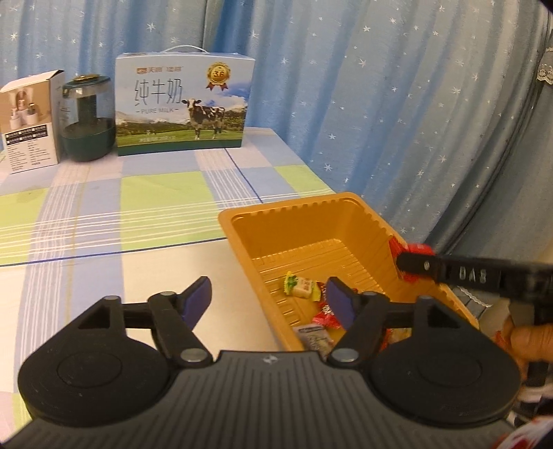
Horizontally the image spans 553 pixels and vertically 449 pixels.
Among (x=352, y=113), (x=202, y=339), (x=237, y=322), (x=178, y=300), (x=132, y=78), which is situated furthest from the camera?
(x=352, y=113)

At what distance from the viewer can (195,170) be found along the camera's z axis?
1.498 feet

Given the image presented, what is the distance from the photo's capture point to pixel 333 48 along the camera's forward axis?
1.968ft

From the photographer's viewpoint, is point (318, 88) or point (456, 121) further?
point (456, 121)

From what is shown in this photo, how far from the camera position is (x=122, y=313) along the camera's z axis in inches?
3.04

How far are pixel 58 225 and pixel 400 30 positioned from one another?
3.105 ft

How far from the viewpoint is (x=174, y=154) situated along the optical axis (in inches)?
19.27

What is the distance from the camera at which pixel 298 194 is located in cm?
46.2

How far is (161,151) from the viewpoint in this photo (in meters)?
0.486

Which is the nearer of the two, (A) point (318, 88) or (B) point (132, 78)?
(B) point (132, 78)

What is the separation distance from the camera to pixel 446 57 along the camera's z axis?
0.614 metres

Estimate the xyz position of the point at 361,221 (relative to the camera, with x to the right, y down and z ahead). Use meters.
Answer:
(0.130, 0.004, 0.357)

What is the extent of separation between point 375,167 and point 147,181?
84.4 centimetres

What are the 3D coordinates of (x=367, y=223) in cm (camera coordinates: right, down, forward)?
(13.8, 0.7, 34.8)

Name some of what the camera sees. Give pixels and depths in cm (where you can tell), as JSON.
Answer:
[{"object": "orange plastic tray", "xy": [242, 220], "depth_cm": 29.1}, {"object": "yellow-green candy", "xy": [300, 285], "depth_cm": 28.9}, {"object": "pure-milk carton", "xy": [183, 104], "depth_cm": 44.9}, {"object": "starred blue curtain", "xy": [380, 104], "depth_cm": 72.9}, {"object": "green-based clear jar", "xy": [88, 120]}, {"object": "small white box", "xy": [29, 120]}]

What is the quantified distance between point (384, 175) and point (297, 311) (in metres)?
0.867

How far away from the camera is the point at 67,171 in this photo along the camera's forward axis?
379 mm

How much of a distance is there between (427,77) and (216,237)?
2.862 ft
